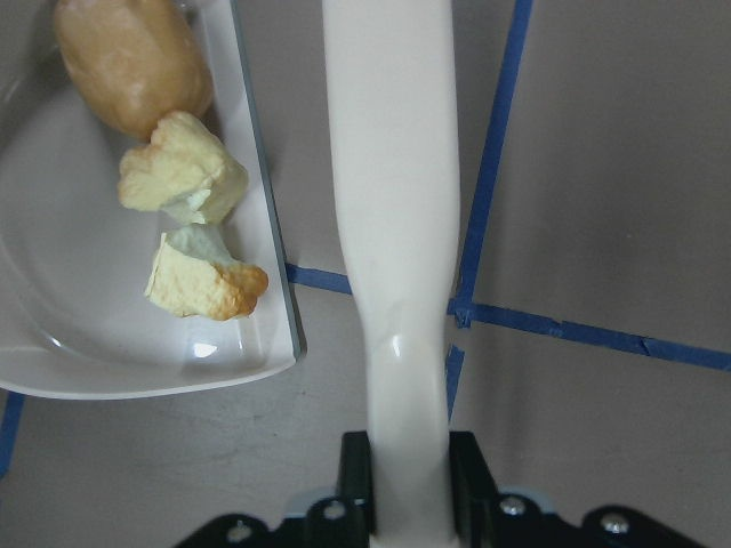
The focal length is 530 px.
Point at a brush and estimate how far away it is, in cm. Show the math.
Pixel: (391, 206)
Opposite edges: (348, 276), (454, 270)
Apparent size = sqrt((454 - 348)^2 + (276 - 270)^2) = 106 px
Real size ≈ 3.3 cm
Distance from the camera = focal length * real size / apparent size = 530 * 3.3 / 106 = 16.5 cm
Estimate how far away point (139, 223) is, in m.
0.279
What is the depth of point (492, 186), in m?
0.276
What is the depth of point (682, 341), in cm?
27.2
